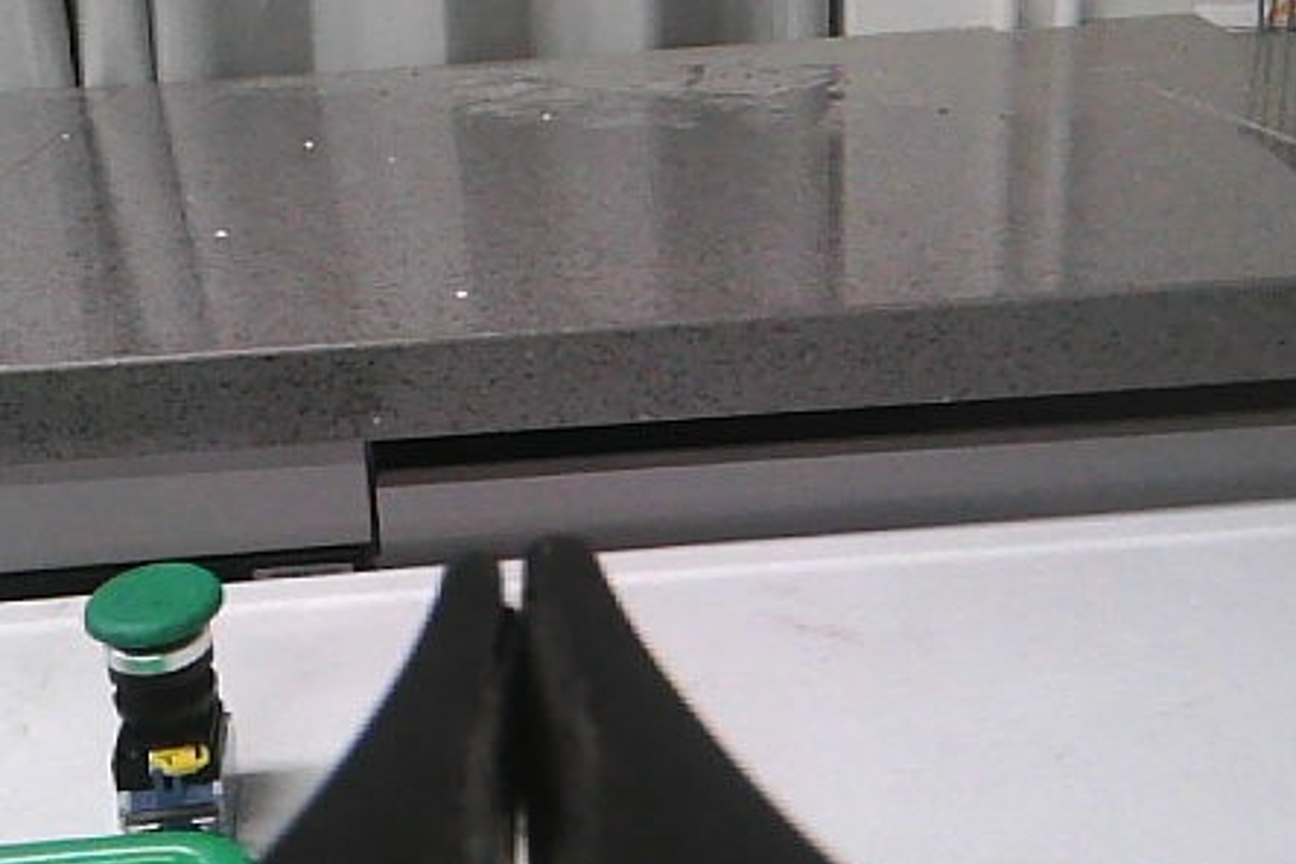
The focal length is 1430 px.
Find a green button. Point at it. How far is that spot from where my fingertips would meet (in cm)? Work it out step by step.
Where the fingertips would meet: pixel (541, 658), depth ≈ 11.7 cm
Green button: pixel (153, 605), depth ≈ 40.1 cm
Ahead = object depth - fingertip depth = 40.1 - 11.7 = 28.4 cm
Right of the fingertips ≈ -10.1 cm
Down from the fingertips ≈ 6.3 cm
Distance = sqrt(ahead^2 + right^2 + down^2) = sqrt(28.4^2 + (-10.1)^2 + 6.3^2) = 30.8 cm
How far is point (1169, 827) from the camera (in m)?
0.401
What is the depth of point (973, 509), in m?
0.571
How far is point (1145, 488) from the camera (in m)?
0.571
